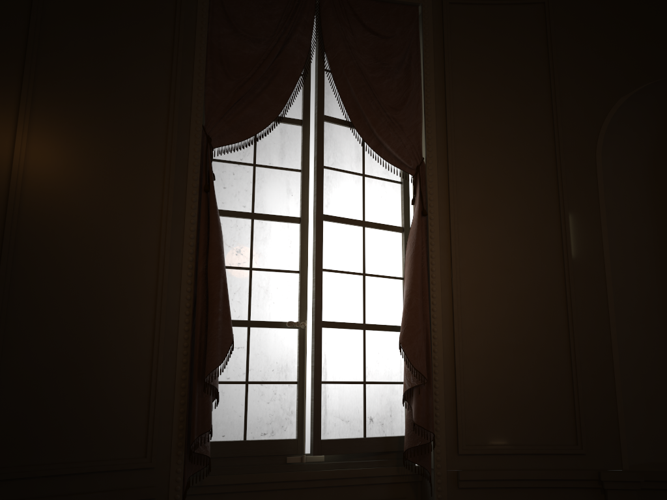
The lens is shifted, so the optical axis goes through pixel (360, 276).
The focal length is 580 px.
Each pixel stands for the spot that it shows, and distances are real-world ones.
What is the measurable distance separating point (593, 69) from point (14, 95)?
10.4ft

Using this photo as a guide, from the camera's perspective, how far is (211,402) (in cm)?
277

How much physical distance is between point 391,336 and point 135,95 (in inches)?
74.7

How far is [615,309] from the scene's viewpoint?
136 inches

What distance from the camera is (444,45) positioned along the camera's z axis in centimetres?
361

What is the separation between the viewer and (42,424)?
2.40 meters

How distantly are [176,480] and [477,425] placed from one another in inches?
62.6

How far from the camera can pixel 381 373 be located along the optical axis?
336cm

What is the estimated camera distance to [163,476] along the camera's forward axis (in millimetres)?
2651

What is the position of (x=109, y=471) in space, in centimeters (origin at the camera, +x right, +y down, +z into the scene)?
(-110, 85, 253)

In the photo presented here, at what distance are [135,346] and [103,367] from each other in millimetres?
164

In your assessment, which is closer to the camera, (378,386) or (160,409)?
(160,409)

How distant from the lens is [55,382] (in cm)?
245

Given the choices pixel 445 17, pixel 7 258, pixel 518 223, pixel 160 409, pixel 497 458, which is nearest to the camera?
pixel 7 258

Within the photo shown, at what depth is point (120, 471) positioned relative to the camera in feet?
8.38

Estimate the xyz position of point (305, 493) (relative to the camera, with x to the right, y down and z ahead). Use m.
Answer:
(-0.29, 1.18, 3.13)

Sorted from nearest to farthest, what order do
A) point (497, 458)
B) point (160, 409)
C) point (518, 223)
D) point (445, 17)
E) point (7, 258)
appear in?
point (7, 258) < point (160, 409) < point (497, 458) < point (518, 223) < point (445, 17)

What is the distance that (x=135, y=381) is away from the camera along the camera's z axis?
104 inches

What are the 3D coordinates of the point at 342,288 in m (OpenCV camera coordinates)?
(-0.10, 0.07, 3.33)

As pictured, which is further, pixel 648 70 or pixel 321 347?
pixel 648 70

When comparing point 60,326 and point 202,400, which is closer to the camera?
point 60,326

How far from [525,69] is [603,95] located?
0.50 m

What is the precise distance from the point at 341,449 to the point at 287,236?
4.06ft
